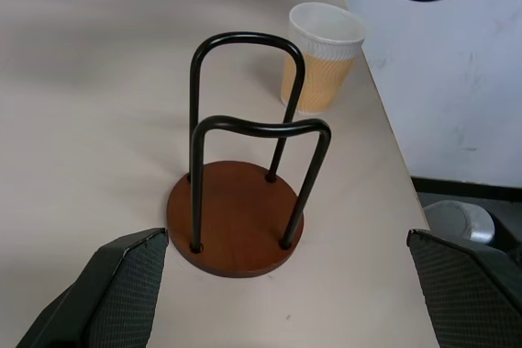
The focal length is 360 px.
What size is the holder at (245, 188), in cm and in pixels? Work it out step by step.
Actual span: about 15.3 cm
Endpoints: (231, 276), (272, 34)
Span in the image = sqrt((272 - 231)^2 + (276 - 34)^2) = 245 px
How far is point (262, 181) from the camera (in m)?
0.297
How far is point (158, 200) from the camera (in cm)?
28.0
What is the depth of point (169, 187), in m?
0.289
